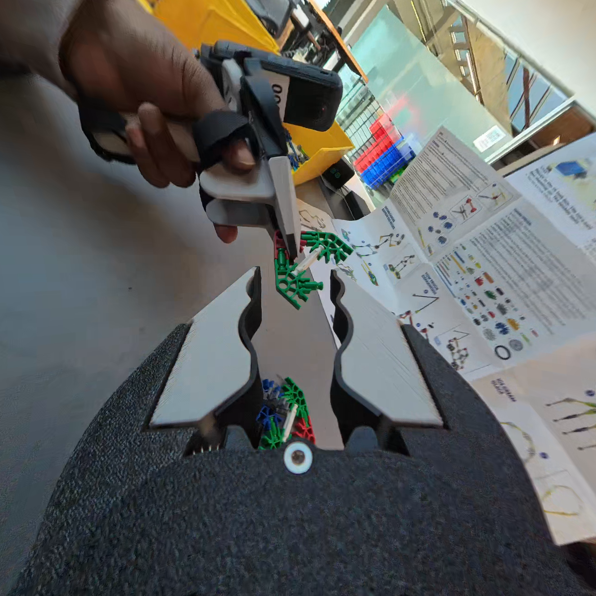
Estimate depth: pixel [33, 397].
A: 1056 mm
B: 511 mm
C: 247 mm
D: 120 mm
D: 120 mm
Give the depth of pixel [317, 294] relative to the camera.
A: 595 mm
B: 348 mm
B: 348 mm
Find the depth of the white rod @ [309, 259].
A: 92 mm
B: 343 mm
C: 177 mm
C: 177 mm
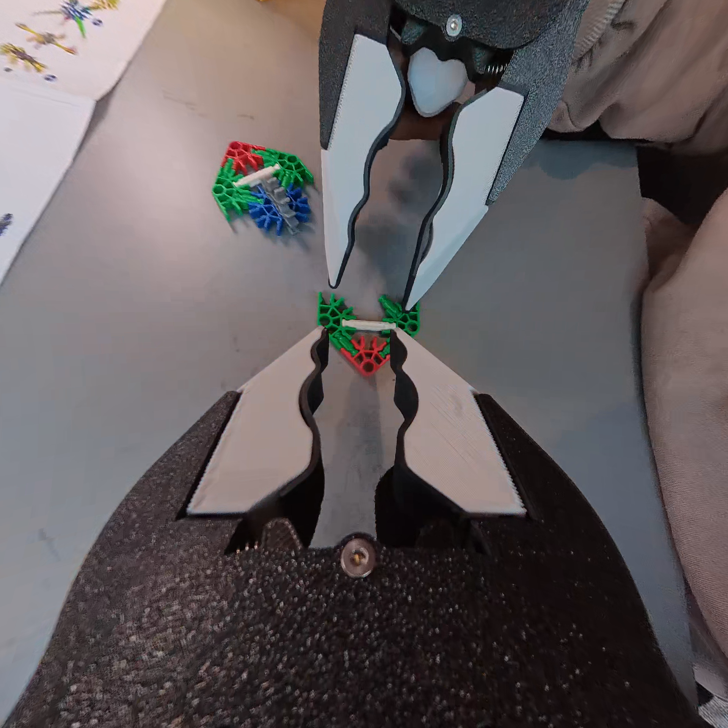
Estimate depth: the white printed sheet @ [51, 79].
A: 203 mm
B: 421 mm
A: 203 mm
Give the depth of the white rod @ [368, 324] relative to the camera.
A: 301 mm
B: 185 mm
B: 185 mm
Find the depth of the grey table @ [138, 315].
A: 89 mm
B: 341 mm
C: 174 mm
C: 174 mm
